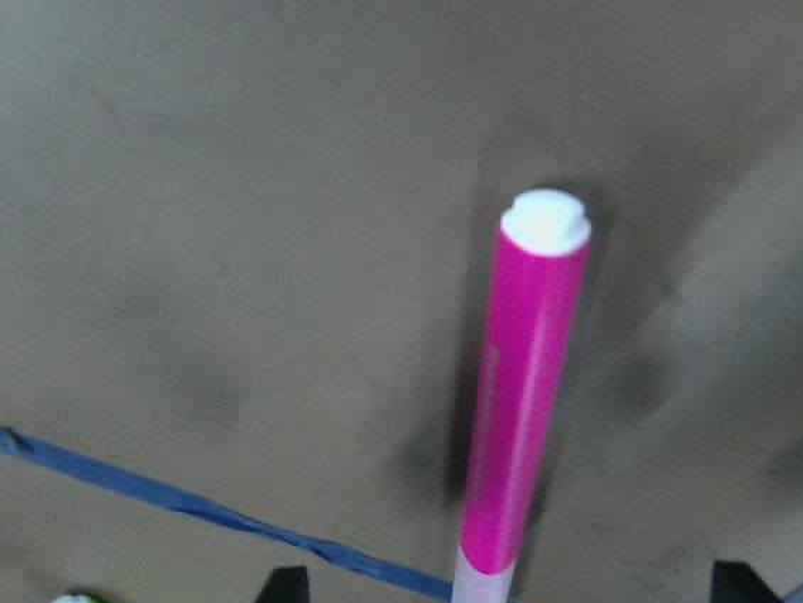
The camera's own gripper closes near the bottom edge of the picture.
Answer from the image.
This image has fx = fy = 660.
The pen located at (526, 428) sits 48 mm from the gripper's fingertips.
